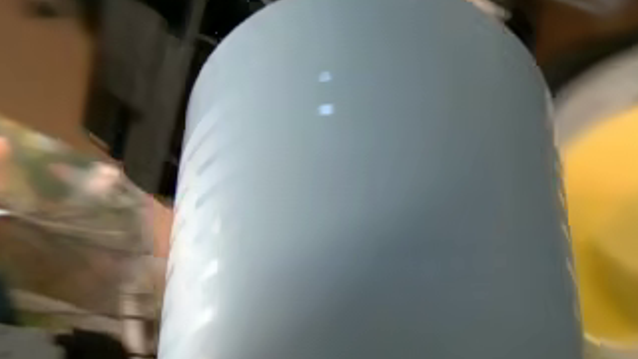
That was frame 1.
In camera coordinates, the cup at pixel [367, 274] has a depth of 0.071 m.
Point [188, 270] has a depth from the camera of 0.084 m.
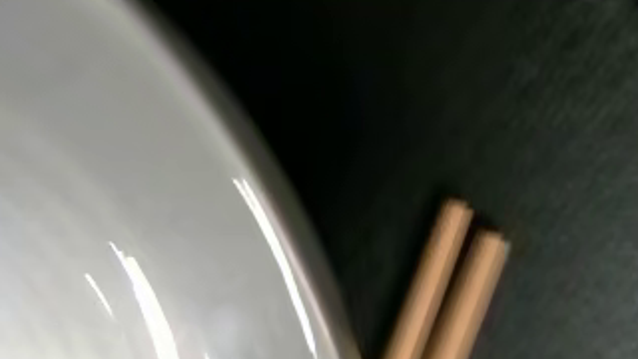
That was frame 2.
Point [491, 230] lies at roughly 0.109 m from the camera.
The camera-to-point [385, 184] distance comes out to 0.113 m.
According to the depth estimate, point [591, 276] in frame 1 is 0.345 m from the camera.
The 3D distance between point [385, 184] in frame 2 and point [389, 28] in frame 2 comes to 0.026 m.
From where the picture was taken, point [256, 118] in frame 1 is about 0.086 m away.
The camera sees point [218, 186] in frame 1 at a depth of 0.085 m.
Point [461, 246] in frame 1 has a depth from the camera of 0.074 m.
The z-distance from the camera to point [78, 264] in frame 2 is 0.114 m.
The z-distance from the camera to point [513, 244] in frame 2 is 0.109 m.
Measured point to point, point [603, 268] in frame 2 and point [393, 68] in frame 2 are 0.049 m apart.
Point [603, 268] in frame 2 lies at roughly 0.106 m from the camera.
